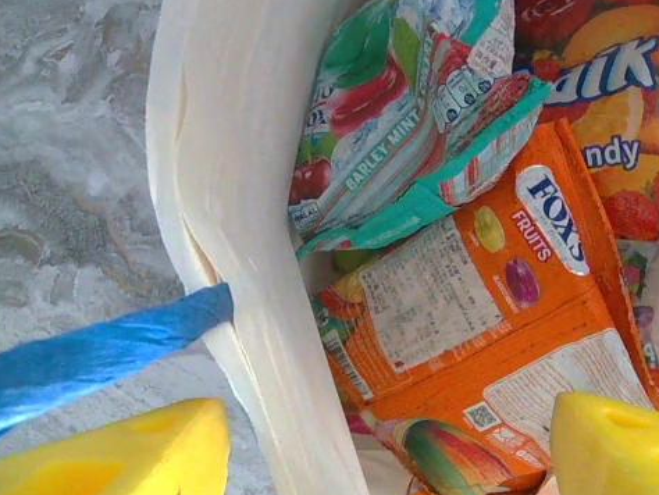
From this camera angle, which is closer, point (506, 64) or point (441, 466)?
point (506, 64)

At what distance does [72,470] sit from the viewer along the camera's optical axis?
75 millimetres

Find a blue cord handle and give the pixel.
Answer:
(68, 364)

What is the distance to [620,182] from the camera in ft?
0.628

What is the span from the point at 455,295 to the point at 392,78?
89 mm

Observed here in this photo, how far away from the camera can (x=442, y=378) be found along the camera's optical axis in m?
0.226

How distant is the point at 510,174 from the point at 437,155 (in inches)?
1.34

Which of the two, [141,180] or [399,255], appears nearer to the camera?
[399,255]

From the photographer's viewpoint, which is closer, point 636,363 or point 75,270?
point 636,363

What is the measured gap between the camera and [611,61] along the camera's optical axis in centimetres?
19.9

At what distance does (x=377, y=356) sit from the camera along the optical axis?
0.244 meters

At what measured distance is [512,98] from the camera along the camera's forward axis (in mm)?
162

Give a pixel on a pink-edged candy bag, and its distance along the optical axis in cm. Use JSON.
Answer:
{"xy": [623, 67], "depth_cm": 19.2}

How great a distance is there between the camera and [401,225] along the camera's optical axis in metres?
0.210

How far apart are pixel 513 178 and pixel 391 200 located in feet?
0.152

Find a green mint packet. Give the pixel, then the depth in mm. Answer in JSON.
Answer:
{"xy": [408, 79], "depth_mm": 200}

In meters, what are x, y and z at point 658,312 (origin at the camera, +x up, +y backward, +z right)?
(-0.036, -0.287, 0.182)

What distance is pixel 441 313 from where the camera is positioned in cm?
22.2

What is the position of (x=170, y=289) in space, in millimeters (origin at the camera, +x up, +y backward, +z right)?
(-24, -329, -92)

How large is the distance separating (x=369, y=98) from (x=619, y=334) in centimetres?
12.9

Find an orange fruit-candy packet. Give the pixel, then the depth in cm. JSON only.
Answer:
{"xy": [484, 303], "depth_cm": 20.6}
